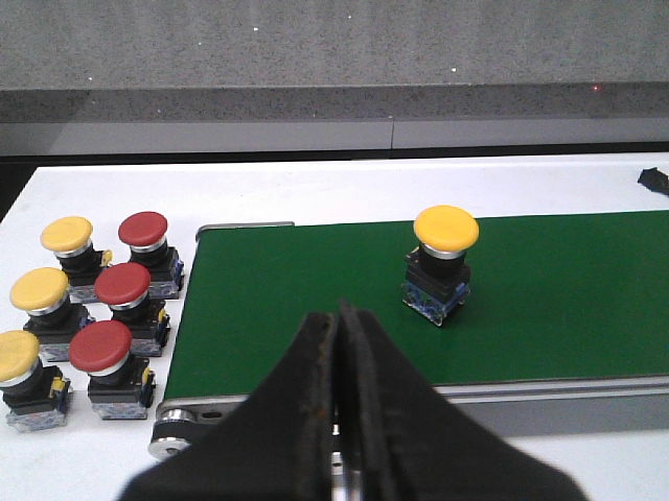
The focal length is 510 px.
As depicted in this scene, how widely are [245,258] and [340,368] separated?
294 mm

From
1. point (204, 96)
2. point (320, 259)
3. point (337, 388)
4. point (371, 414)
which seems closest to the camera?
point (371, 414)

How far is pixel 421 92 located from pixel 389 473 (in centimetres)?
51.8

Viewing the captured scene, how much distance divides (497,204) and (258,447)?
20.17 inches

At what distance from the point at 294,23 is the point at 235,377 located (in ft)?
1.619

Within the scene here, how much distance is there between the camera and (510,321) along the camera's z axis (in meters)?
0.344

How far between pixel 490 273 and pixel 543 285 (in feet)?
0.119

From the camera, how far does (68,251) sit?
15.96 inches

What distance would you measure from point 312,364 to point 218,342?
268 mm

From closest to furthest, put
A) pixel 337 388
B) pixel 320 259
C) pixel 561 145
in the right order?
pixel 337 388, pixel 320 259, pixel 561 145

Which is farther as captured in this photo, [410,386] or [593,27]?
[593,27]

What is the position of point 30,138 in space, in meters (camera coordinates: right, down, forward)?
(-0.342, -0.100, 0.581)

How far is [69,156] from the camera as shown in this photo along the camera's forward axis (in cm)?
60.0

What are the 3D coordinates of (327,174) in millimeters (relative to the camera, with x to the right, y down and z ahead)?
(-9, -60, 581)

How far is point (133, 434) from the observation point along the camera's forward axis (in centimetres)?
36.4

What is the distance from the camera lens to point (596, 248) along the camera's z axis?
15.50 inches

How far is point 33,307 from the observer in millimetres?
358

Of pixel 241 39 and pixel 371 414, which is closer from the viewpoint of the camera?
pixel 371 414

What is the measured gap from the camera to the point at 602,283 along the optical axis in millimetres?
368

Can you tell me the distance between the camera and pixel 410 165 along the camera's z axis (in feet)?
1.943

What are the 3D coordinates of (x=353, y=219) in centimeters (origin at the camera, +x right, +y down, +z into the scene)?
(1.9, -0.8, 52.4)

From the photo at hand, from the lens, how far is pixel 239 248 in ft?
1.316

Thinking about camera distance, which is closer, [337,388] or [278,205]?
[337,388]
